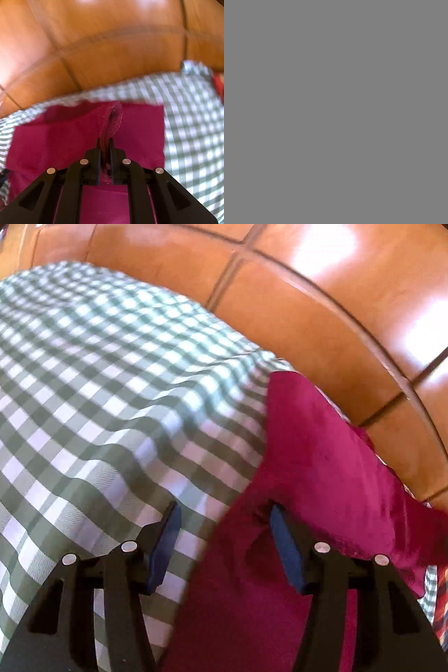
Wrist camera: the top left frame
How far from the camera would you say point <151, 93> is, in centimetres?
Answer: 25.9 centimetres.
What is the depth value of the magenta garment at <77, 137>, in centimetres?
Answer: 21.1 centimetres or so.
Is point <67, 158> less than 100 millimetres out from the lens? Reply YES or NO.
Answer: NO.
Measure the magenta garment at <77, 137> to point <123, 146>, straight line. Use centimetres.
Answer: Just about 9.9 centimetres.
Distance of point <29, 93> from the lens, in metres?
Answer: The camera is 0.369 metres from point <29, 93>.
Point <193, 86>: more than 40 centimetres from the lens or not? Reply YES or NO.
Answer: NO.
